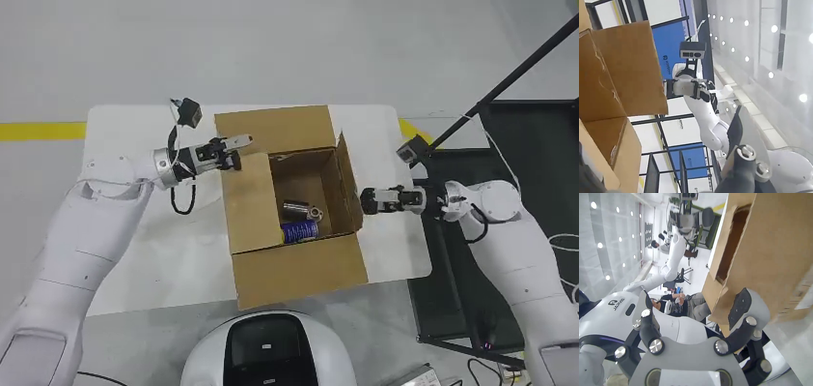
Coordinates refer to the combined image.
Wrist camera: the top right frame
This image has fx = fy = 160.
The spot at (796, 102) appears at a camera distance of 461.5 centimetres.
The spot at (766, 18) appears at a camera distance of 468.4 centimetres.
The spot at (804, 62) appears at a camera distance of 414.8 centimetres.
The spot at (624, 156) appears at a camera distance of 33.0 centimetres.
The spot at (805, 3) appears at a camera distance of 373.4 centimetres.
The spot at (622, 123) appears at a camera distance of 37.4 centimetres.
